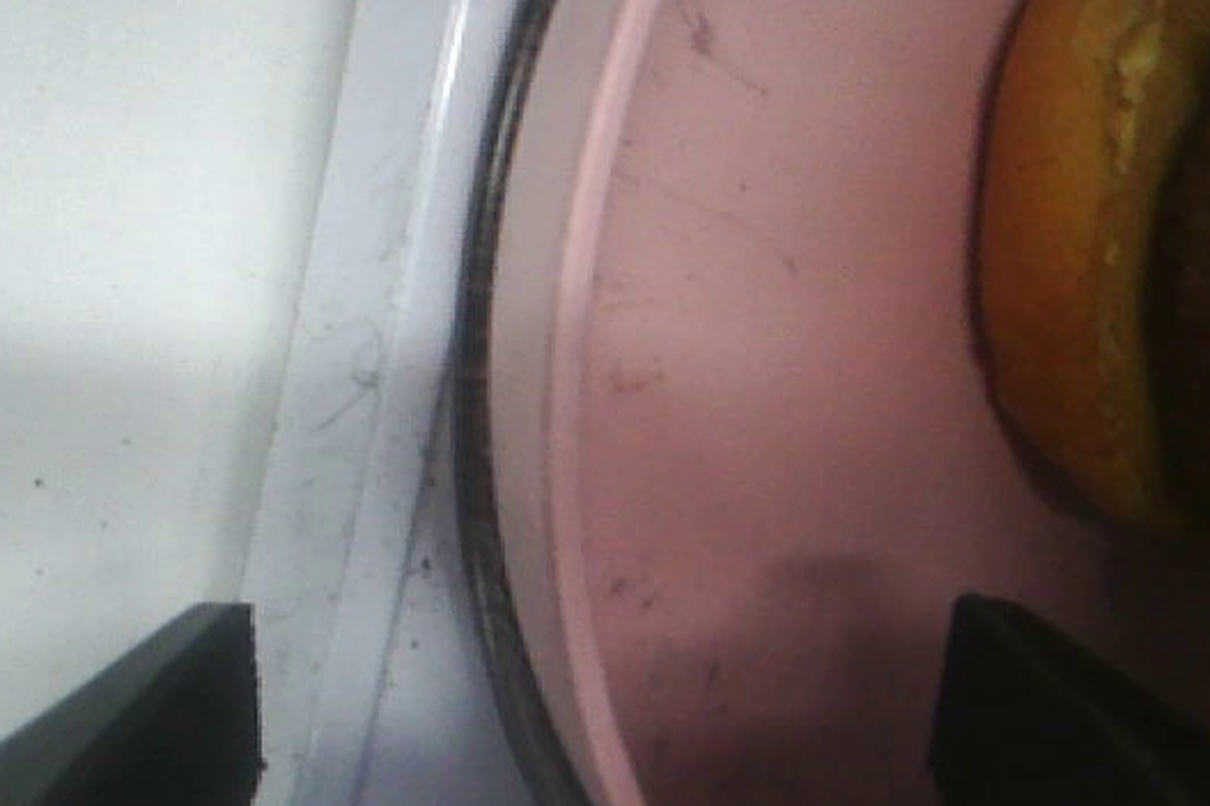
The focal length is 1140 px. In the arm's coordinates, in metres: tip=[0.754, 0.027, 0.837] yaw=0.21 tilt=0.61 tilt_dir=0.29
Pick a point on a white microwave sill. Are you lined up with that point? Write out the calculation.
White microwave sill: pixel (382, 453)
Spot straight below the gripper: (474, 587)
Offset right in the picture ≈ -0.009 m
Offset up in the picture ≈ 0.018 m
Picture right, in the arm's axes = (cos(yaw), sin(yaw)) = (cos(0.21), sin(0.21)) = (0.978, 0.208)
Picture up, in the arm's axes = (-sin(yaw), cos(yaw)) = (-0.208, 0.978)
Move = offset right · picture right + offset up · picture up = -0.009 · (0.978, 0.208) + 0.018 · (-0.208, 0.978) = (-0.013, 0.016) m
Goal = tip + move = (0.754, 0.027) + (-0.013, 0.016) = (0.741, 0.043) m
Distance to move = √((-0.013)² + 0.016²) = 0.021 m
Lined up (within 0.02 m)? 0.021 ≥ 0.02, so no
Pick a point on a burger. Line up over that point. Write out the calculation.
Burger: pixel (1151, 223)
Spot straight below the gripper: (474, 587)
Offset right in the picture ≈ 0.084 m
Offset up in the picture ≈ 0.041 m
Picture right, in the arm's axes = (cos(yaw), sin(yaw)) = (cos(0.21), sin(0.21)) = (0.978, 0.208)
Picture up, in the arm's axes = (-sin(yaw), cos(yaw)) = (-0.208, 0.978)
Move = offset right · picture right + offset up · picture up = 0.084 · (0.978, 0.208) + 0.041 · (-0.208, 0.978) = (0.074, 0.058) m
Goal = tip + move = (0.754, 0.027) + (0.074, 0.058) = (0.828, 0.085) m
Distance to move = √(0.074² + 0.058²) = 0.094 m
Already lined up (within 0.02 m)? 0.094 ≥ 0.02, so no
